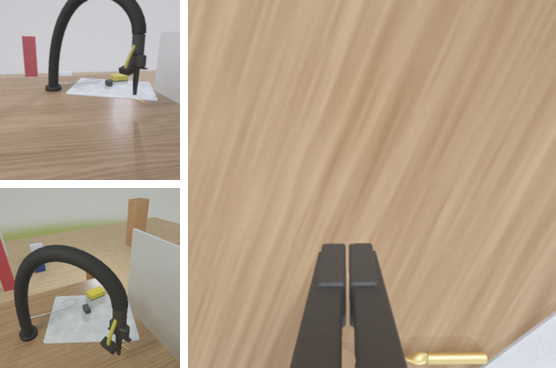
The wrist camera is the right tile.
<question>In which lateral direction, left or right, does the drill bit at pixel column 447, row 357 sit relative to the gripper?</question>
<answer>right</answer>
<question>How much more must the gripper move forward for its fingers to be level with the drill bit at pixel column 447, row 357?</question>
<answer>approximately 5.1 centimetres</answer>
